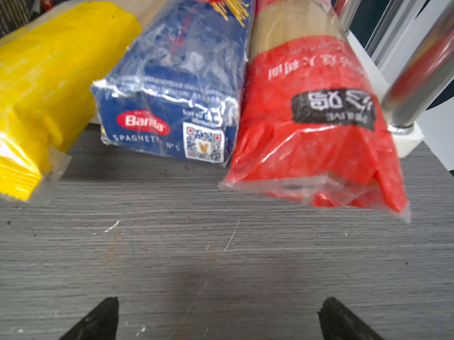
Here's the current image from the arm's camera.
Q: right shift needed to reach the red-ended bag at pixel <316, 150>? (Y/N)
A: Y.
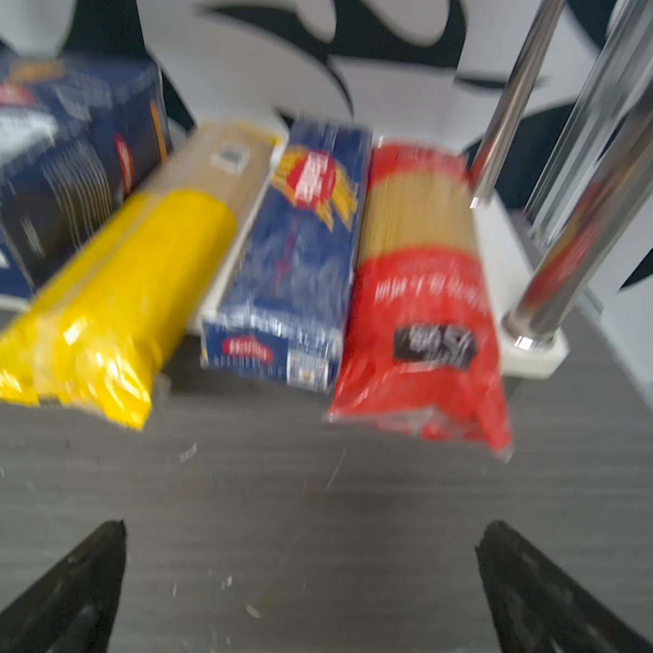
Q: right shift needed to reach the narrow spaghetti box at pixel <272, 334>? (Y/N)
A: N.
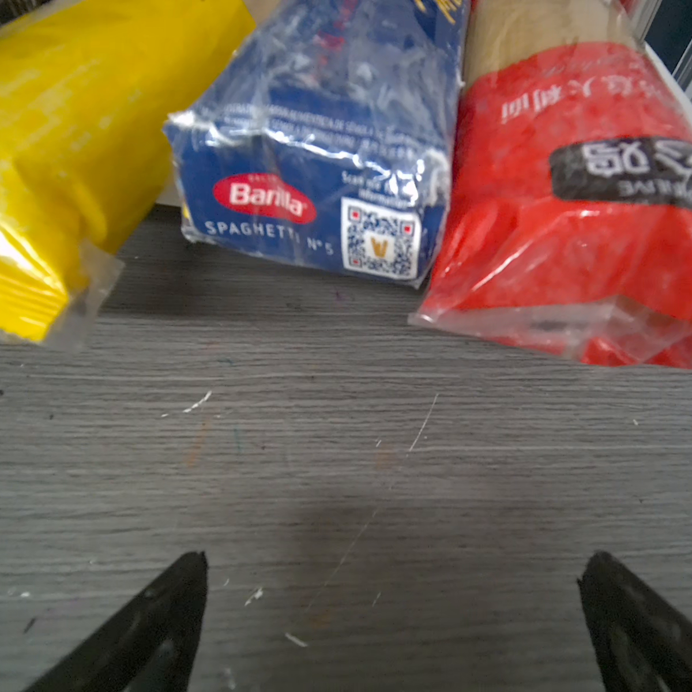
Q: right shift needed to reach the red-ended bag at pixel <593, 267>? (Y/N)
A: Y.
